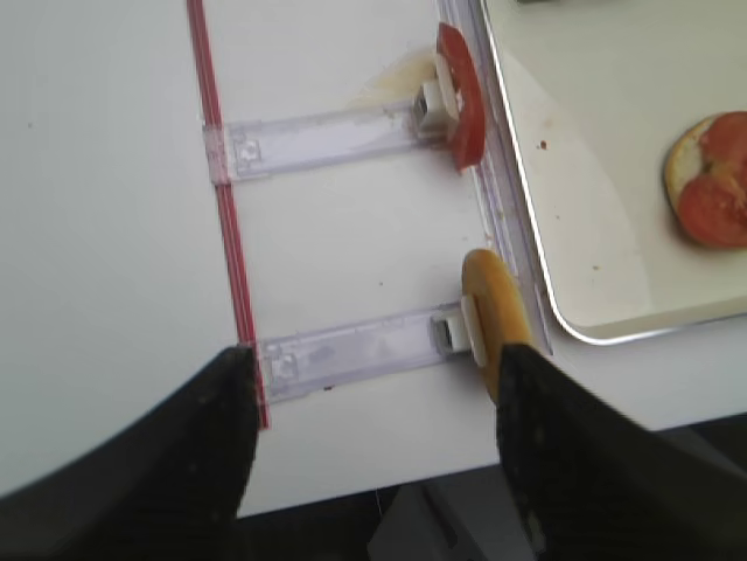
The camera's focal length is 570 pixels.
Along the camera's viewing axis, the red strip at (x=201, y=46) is 0.377 metres out.
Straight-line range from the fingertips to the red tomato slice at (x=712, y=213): 0.312 metres.
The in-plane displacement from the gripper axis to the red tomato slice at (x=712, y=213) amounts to 0.207 metres to the right and 0.036 metres down.
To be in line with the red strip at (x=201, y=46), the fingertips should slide 0.112 metres to the left.
